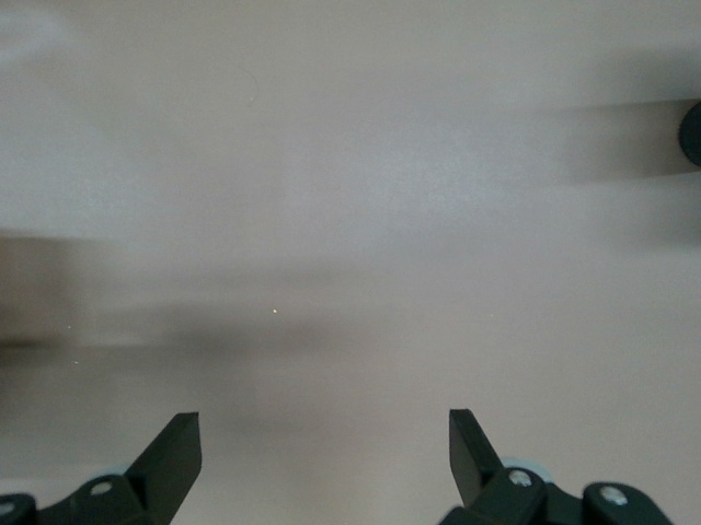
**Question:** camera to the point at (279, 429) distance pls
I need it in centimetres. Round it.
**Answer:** Depth: 63 centimetres.

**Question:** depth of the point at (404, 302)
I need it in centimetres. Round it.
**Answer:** 60 centimetres.

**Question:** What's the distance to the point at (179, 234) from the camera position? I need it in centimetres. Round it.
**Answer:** 60 centimetres or so.

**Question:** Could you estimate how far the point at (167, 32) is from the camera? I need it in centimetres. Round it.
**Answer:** 58 centimetres from the camera.

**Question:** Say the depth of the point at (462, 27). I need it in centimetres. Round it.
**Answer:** Estimated at 56 centimetres.

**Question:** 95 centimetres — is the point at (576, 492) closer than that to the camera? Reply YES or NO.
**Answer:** YES

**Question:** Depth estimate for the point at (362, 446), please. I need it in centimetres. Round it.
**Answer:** It's about 62 centimetres away.

